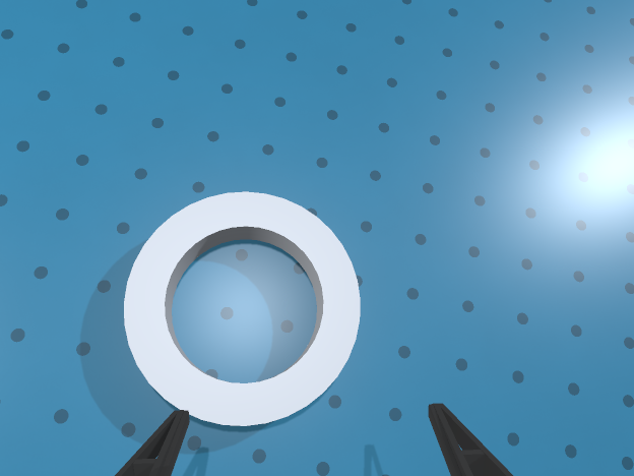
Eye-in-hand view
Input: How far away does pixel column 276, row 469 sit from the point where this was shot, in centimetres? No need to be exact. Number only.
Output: 25
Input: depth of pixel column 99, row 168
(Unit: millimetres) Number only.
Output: 279
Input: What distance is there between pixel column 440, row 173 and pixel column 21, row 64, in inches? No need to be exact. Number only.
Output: 10
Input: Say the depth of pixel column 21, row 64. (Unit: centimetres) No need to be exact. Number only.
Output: 29
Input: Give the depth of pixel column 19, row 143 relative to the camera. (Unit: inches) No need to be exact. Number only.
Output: 11
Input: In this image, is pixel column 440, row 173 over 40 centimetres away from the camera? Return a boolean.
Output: false
